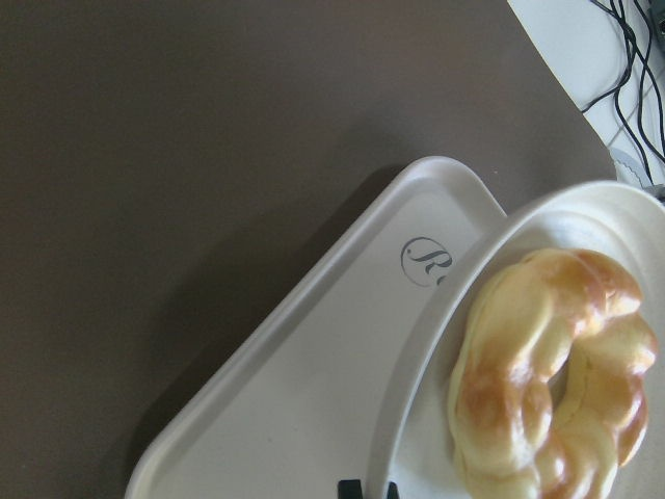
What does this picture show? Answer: A golden-brown bread ring sits in a white bowl above a pale tray on a dark brown surface, with black cables in the corner.
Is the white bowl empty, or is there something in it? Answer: The bowl has a piece of bread in it.
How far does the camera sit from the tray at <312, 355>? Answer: 8.4 inches.
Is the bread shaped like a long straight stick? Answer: No, it's ring-shaped.
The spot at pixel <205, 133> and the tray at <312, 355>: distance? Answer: Roughly 4.2 inches in a straight line.
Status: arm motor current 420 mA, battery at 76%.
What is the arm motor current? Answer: 420 mA
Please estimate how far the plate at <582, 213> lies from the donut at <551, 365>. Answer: That's roughly 2.5 inches.
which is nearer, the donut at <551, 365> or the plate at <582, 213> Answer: Looks like the donut.
